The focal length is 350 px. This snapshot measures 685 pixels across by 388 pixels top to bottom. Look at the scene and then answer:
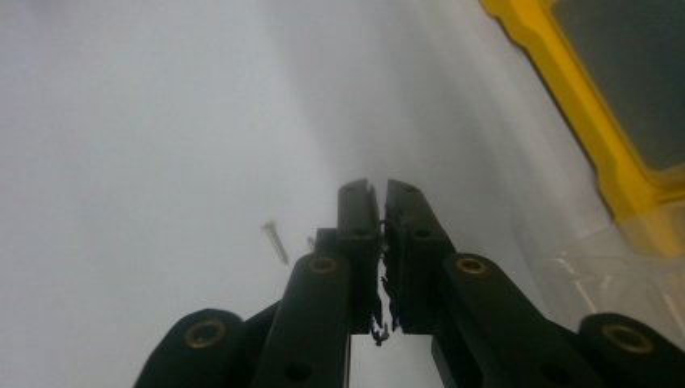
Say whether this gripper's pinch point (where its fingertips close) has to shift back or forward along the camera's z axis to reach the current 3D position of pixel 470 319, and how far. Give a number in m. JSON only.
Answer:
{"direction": "back", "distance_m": 0.053}

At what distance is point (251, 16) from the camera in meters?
0.219

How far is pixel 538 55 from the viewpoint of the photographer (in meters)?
0.190

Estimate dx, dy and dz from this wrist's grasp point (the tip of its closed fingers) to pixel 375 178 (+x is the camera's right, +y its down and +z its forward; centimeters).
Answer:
(1.0, -1.5, 8.7)

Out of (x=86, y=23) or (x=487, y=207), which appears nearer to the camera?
(x=487, y=207)

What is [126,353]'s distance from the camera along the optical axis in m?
0.188

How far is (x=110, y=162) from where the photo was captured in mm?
206

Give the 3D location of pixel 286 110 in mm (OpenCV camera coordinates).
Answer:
(-32, -49, 208)

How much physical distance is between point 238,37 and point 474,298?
0.211 m

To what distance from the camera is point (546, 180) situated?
0.638ft

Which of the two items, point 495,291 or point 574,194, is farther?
point 574,194

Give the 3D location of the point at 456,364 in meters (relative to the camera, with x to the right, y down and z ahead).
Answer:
(0.022, 0.033, 0.067)

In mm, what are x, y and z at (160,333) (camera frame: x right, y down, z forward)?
(-98, 76, 189)

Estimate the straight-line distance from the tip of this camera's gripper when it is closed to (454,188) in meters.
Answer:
0.100

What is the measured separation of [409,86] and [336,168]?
0.065 meters

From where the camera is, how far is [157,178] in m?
0.203

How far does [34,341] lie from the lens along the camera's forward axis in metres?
0.191

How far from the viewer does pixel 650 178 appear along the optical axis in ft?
0.539

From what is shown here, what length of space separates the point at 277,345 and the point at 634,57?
184 millimetres

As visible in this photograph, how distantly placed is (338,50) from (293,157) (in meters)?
0.071

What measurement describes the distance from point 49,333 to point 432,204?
0.222 metres

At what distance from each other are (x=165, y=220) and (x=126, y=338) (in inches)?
2.61

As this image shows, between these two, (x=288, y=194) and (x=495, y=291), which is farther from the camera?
(x=288, y=194)

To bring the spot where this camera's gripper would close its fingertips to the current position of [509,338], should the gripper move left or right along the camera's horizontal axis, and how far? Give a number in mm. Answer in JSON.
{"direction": "right", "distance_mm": 17}

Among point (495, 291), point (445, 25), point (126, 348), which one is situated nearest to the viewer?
point (495, 291)

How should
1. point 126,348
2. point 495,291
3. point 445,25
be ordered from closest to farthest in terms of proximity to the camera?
point 495,291
point 126,348
point 445,25

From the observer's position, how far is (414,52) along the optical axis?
0.210m
